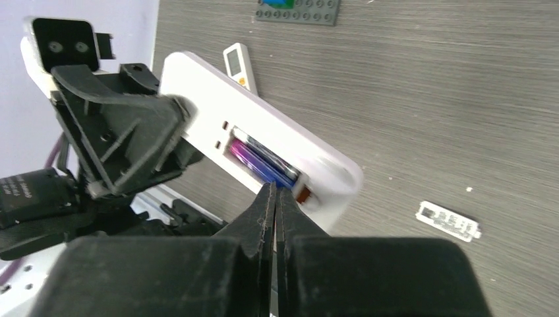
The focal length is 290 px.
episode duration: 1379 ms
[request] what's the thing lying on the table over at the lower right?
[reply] small flat white piece with dark markings
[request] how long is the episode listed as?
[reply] The episode duration is listed as 1379 ms.
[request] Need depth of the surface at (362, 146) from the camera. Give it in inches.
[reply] Around 14 inches.
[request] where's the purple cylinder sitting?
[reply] It's in the open slot of the white casing.
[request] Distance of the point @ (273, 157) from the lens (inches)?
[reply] Approximately 6 inches.
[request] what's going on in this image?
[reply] A black robot gripper on the left holds a white casing with an open slot above a wood-look table, with the camera's own black gripper jaws at the bottom and a few small items lying around.
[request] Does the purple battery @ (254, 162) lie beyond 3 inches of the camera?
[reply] Yes.
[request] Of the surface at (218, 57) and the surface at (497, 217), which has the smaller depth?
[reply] The surface at (497, 217) is the nearer one.
